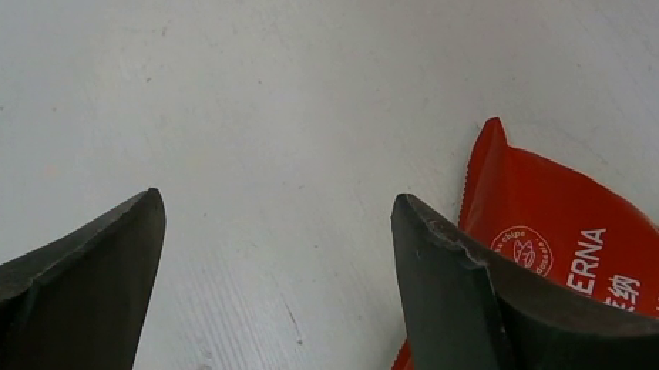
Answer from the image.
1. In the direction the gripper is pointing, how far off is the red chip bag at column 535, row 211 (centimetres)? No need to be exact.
5
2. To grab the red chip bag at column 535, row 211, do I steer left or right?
right
